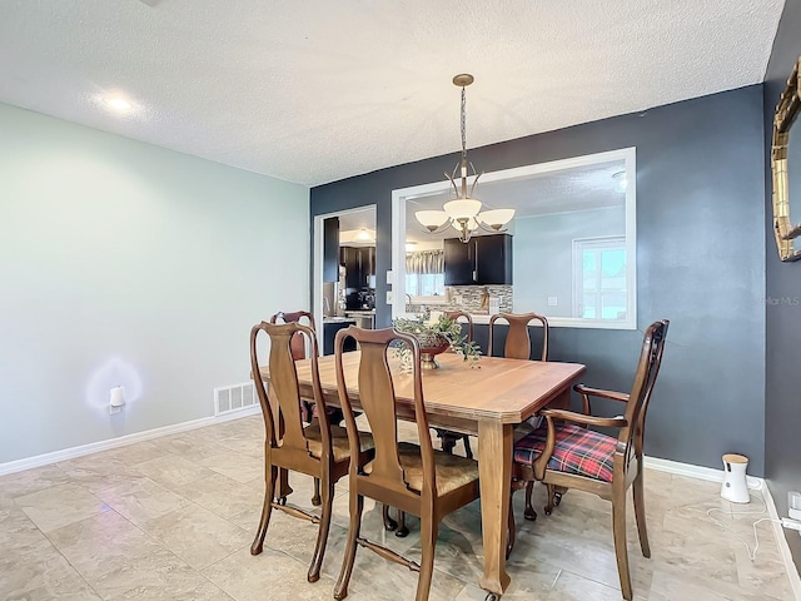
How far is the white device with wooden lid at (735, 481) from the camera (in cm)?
245.1
